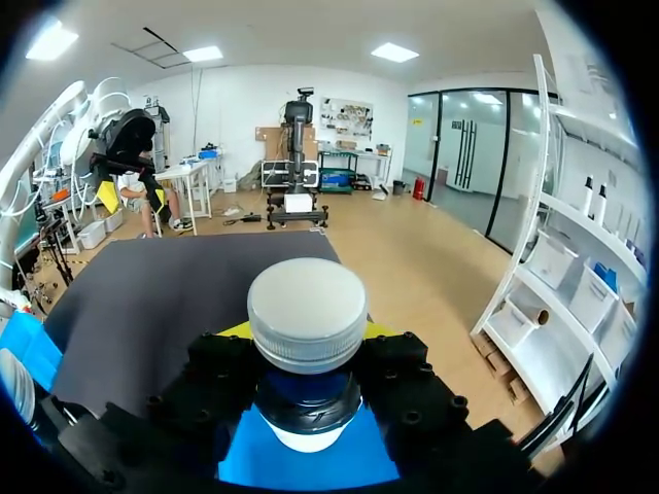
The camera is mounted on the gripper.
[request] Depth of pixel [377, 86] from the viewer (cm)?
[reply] 362.0 cm.
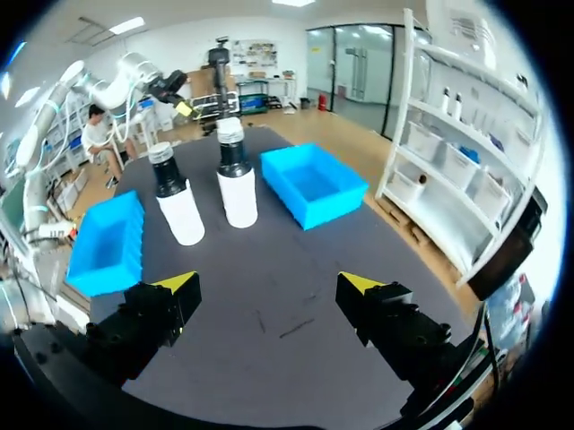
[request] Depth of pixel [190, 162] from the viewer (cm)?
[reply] 59.4 cm.
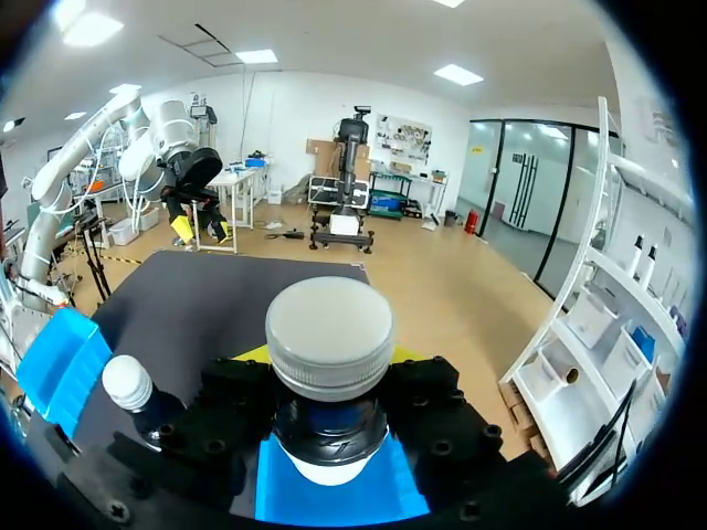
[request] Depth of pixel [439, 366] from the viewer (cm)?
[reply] 7.9 cm.
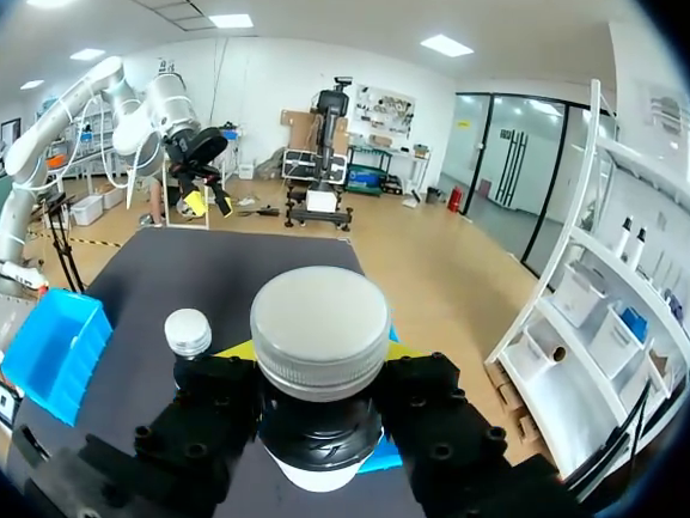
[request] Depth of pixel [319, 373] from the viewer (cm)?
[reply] 6.5 cm.
